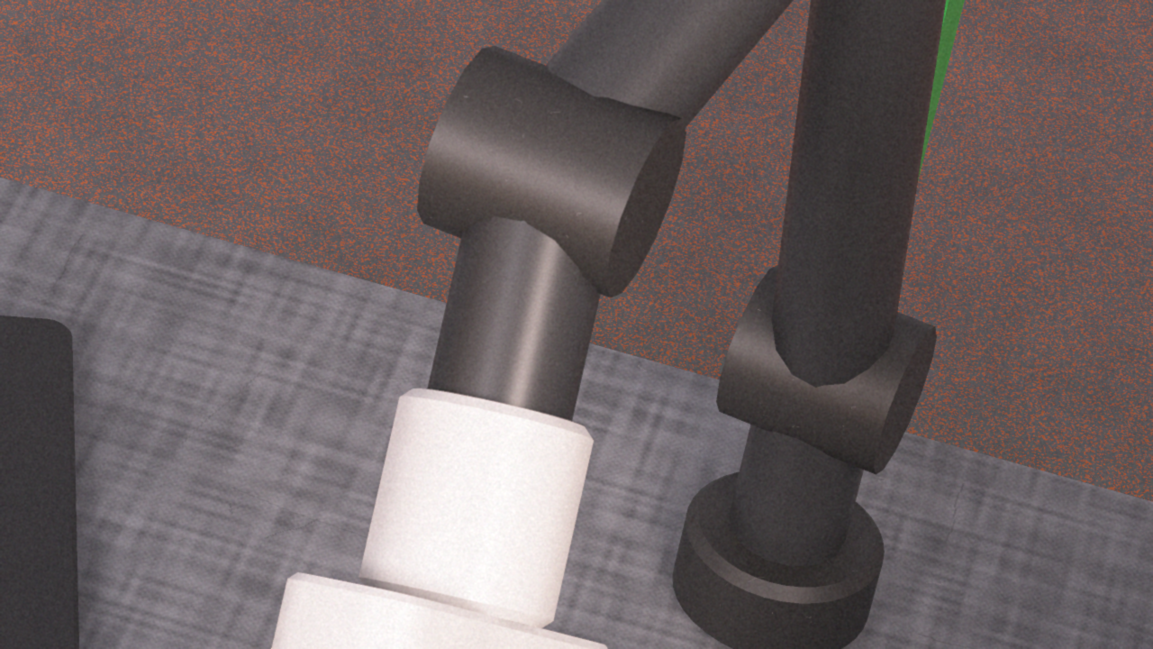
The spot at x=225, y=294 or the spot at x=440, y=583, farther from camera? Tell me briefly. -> The spot at x=225, y=294 is the farther one.
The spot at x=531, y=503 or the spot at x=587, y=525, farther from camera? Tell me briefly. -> The spot at x=587, y=525 is the farther one.
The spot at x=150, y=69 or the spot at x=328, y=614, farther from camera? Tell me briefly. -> The spot at x=150, y=69 is the farther one.
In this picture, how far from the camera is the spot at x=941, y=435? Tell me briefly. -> 3.43 meters.
